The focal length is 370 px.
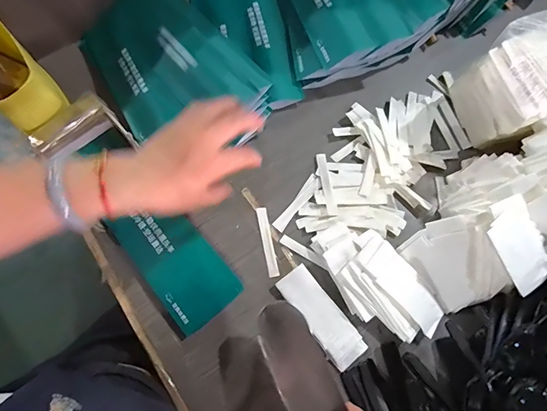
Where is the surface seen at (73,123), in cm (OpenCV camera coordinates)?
(-24.5, -10.1, 45.2)

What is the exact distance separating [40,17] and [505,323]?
2.368ft

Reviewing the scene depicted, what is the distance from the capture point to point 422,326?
1.443 feet

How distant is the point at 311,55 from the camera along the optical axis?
522 millimetres

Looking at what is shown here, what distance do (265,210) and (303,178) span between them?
0.07 metres

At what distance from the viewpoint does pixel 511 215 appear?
1.293ft

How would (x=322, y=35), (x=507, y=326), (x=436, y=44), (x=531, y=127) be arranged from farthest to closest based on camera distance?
(x=436, y=44)
(x=322, y=35)
(x=531, y=127)
(x=507, y=326)

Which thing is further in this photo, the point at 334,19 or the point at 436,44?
the point at 436,44

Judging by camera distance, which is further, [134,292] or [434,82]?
[434,82]

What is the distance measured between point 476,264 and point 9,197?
478mm

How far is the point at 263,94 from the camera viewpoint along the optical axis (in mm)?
440

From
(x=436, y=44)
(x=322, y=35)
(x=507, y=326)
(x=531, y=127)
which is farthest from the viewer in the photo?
(x=436, y=44)

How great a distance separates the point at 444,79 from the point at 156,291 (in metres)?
0.51

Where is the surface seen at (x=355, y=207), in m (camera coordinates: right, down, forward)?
(0.107, 0.003, 0.478)

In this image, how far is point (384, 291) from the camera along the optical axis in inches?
17.35

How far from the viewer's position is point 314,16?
1.755 ft

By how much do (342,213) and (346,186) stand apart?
4.0 cm

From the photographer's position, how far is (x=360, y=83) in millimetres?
549

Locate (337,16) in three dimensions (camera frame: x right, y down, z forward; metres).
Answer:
(0.091, -0.268, 0.521)

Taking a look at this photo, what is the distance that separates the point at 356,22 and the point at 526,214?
32.6 centimetres

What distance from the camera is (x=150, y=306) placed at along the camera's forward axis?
0.45 metres

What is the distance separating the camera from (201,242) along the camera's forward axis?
468 millimetres

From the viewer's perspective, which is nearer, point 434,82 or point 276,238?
point 276,238
